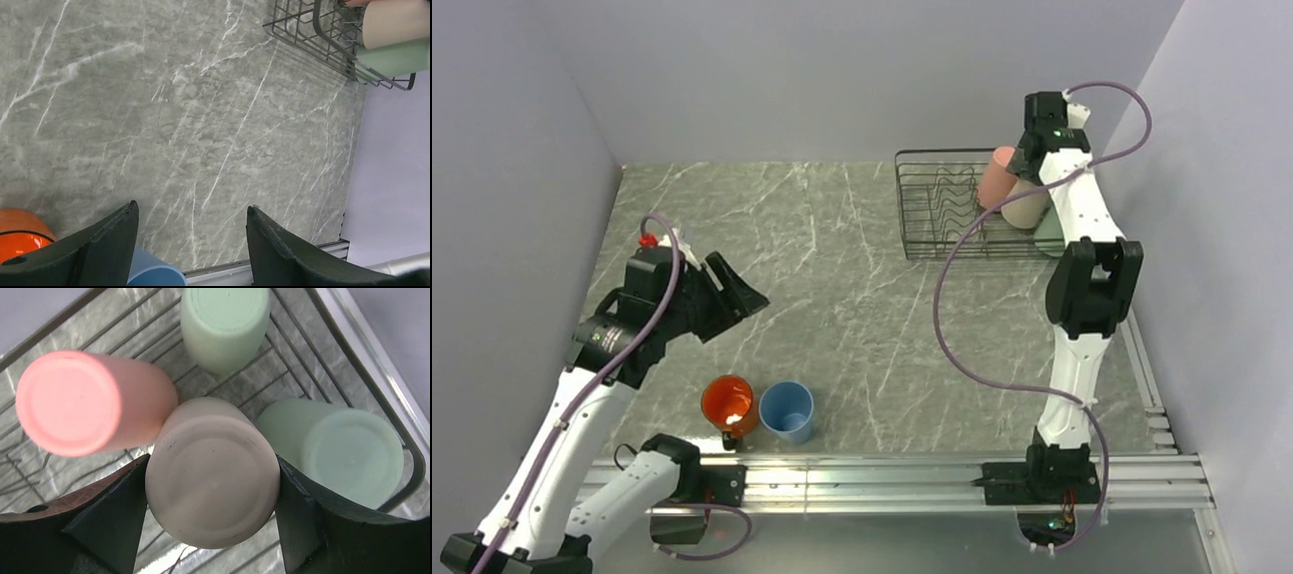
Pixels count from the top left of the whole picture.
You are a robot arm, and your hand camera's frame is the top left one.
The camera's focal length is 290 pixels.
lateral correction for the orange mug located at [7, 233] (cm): 14.8 to the left
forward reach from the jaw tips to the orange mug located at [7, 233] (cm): 2.3
